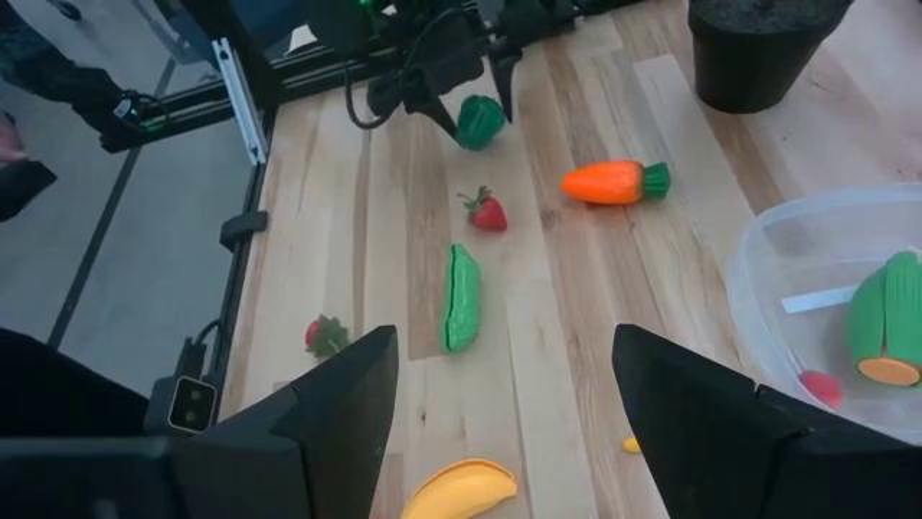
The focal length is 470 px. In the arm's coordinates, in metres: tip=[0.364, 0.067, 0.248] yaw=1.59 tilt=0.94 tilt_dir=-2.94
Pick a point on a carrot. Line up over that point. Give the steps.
Carrot: at (607, 182)
Going straight down, the gripper lands at: (568, 484)
Gap right in the picture ≈ 0.061 m
Gap up in the picture ≈ 0.235 m
Picture right, in the arm's axes = (cos(yaw), sin(yaw)) = (cos(1.59), sin(1.59)) = (-0.019, 1.000)
Picture up, in the arm's axes = (-sin(yaw), cos(yaw)) = (-1.000, -0.019)
Move = gap right × picture right + gap up × picture up = 0.061 × (-0.019, 1.000) + 0.235 × (-1.000, -0.019) = (-0.236, 0.057) m
New position = tip + move = (0.364, 0.067) + (-0.236, 0.057) = (0.128, 0.124) m
Distance to move = √((-0.236)² + 0.057²) = 0.243 m
Already lined up (within 0.02 m)? 0.243 ≥ 0.02, so no
